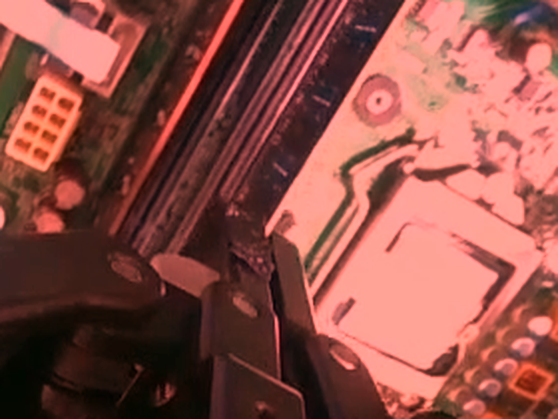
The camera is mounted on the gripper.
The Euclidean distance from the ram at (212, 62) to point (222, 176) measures 2.7 centimetres.
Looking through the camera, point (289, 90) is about 18.4 centimetres away.
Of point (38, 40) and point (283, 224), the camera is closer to point (38, 40).
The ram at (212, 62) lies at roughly 17.5 centimetres from the camera.
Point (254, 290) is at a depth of 13.2 centimetres.
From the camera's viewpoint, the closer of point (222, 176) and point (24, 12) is point (24, 12).
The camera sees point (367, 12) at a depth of 17.9 centimetres.
